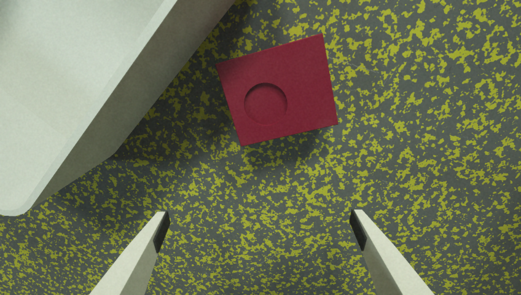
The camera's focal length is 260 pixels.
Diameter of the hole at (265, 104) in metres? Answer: 0.029
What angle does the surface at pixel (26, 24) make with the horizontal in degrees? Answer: 0
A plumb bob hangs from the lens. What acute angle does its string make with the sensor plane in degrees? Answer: 68
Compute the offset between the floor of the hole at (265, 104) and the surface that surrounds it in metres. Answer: 0.003
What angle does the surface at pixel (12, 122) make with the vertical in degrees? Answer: 0
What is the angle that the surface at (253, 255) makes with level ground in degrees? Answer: 0
